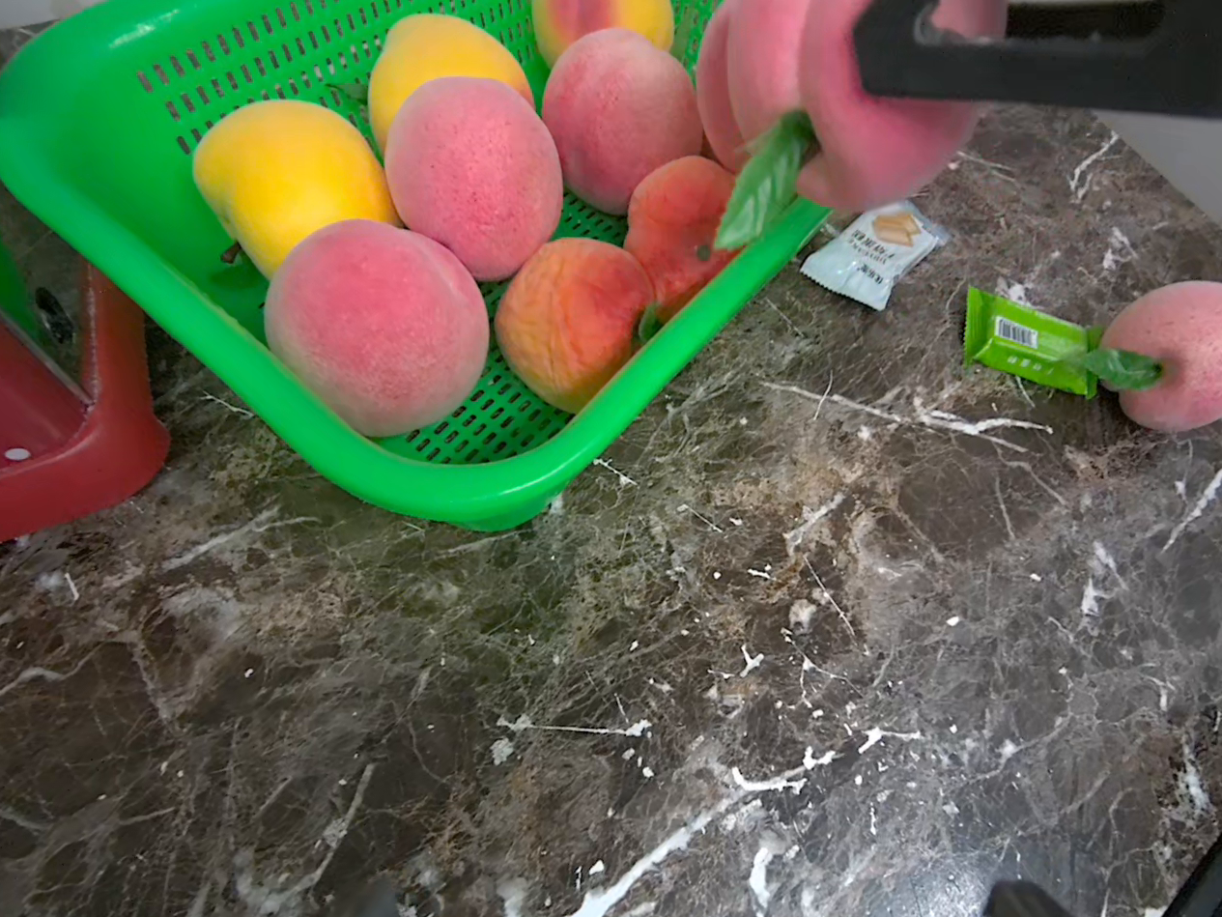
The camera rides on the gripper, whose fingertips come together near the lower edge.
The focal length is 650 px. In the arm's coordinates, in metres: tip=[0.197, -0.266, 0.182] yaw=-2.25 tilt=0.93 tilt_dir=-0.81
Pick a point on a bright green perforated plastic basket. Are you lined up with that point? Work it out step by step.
Bright green perforated plastic basket: at (107, 98)
Going straight down, the gripper lands at: (614, 889)
Gap right in the picture ≈ -0.217 m
Gap up in the picture ≈ 0.266 m
Picture right, in the arm's axes = (cos(yaw), sin(yaw)) = (cos(-2.25), sin(-2.25)) = (-0.628, -0.778)
Picture up, in the arm's axes = (-sin(yaw), cos(yaw)) = (0.778, -0.628)
Move = gap right · picture right + gap up · picture up = -0.217 · (-0.628, -0.778) + 0.266 · (0.778, -0.628) = (0.343, 0.002) m
Target = tip + move = (0.197, -0.266) + (0.343, 0.002) = (0.540, -0.264) m
Distance to move = √(0.343² + 0.002²) = 0.343 m
Lined up (within 0.02 m)? 0.343 ≥ 0.02, so no
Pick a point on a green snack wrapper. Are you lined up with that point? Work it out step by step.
Green snack wrapper: at (1028, 343)
Going straight down, the gripper lands at: (614, 889)
Gap right in the picture ≈ 0.230 m
Gap up in the picture ≈ 0.268 m
Picture right, in the arm's axes = (cos(yaw), sin(yaw)) = (cos(-2.25), sin(-2.25)) = (-0.628, -0.778)
Picture up, in the arm's axes = (-sin(yaw), cos(yaw)) = (0.778, -0.628)
Move = gap right · picture right + gap up · picture up = 0.230 · (-0.628, -0.778) + 0.268 · (0.778, -0.628) = (0.064, -0.347) m
Target = tip + move = (0.197, -0.266) + (0.064, -0.347) = (0.261, -0.613) m
Distance to move = √(0.064² + (-0.347)²) = 0.353 m
Lined up (within 0.02 m)? 0.353 ≥ 0.02, so no
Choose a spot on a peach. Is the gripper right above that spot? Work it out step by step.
Peach: at (378, 323)
Going straight down, the gripper lands at: (614, 889)
Gap right in the picture ≈ -0.099 m
Gap up in the picture ≈ 0.176 m
Picture right, in the arm's axes = (cos(yaw), sin(yaw)) = (cos(-2.25), sin(-2.25)) = (-0.628, -0.778)
Picture up, in the arm's axes = (-sin(yaw), cos(yaw)) = (0.778, -0.628)
Move = gap right · picture right + gap up · picture up = -0.099 · (-0.628, -0.778) + 0.176 · (0.778, -0.628) = (0.199, -0.034) m
Target = tip + move = (0.197, -0.266) + (0.199, -0.034) = (0.396, -0.300) m
Distance to move = √(0.199² + (-0.034)²) = 0.202 m
Lined up (within 0.02 m)? 0.202 ≥ 0.02, so no
